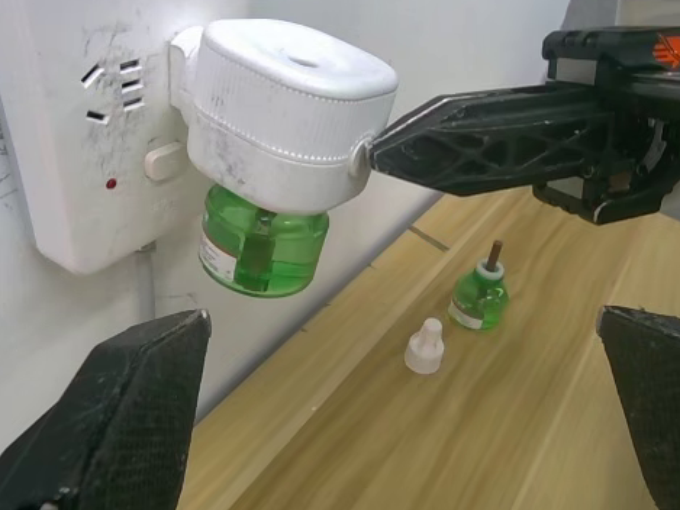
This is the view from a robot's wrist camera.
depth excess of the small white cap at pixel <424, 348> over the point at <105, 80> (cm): 23.5
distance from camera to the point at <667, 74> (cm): 16.1
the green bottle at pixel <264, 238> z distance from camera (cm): 18.1
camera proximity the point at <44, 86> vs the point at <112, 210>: point at <44, 86>
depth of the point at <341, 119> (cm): 15.3
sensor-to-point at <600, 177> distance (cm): 17.6
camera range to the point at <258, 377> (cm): 39.8
